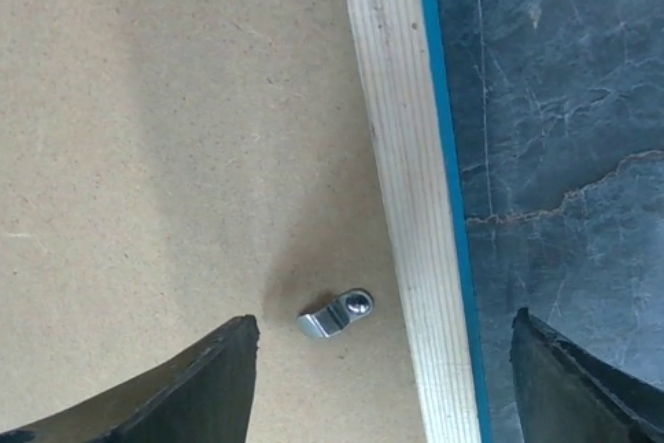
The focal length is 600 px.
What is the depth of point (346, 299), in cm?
15.2
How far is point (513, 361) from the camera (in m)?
0.145
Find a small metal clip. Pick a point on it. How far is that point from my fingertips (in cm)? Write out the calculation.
Where the fingertips would meet: at (382, 328), depth ≈ 15.0 cm
Small metal clip: at (325, 321), depth ≈ 15.5 cm
Ahead = object depth − fingertip depth = 15.5 − 15.0 = 0.5 cm
Right of the fingertips ≈ -1.5 cm
Down from the fingertips ≈ -0.1 cm
Total distance = √(ahead² + right² + down²) = √(0.5² + (-1.5)² + (-0.1)²) = 1.6 cm
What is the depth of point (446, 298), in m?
0.134
